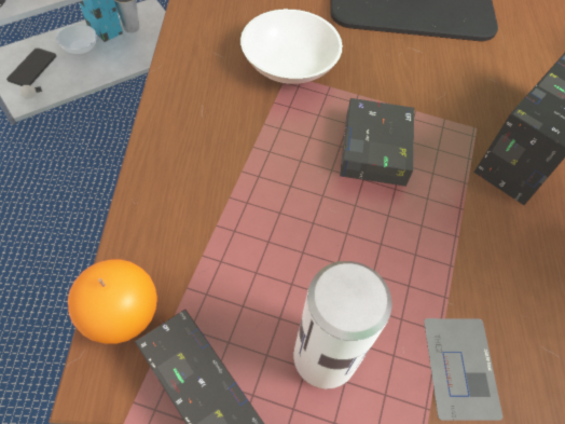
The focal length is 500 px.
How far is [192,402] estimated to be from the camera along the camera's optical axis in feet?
1.195

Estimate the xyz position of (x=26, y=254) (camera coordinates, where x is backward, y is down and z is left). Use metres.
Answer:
(-1.198, 0.099, 0.600)

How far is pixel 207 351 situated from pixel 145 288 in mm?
69

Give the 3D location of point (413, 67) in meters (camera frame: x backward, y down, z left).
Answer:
(-0.617, -0.177, -0.161)

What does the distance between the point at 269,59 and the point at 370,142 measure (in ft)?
0.583

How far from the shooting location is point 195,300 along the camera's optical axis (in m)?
0.442

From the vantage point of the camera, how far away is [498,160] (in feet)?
1.641

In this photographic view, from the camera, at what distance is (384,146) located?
0.509 m

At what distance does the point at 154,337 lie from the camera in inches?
15.31

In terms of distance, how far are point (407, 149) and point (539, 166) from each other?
12.5 cm

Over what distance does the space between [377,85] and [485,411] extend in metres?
0.372

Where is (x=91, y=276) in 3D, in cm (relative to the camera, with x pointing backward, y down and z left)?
(-38.7, 4.9, 14.6)

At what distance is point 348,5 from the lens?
65.7 centimetres

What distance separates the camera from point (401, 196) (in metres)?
0.512

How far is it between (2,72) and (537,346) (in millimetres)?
1554

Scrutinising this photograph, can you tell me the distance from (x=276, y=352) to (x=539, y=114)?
32.1 cm

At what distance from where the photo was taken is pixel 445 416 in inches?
15.67

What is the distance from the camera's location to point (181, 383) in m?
0.371
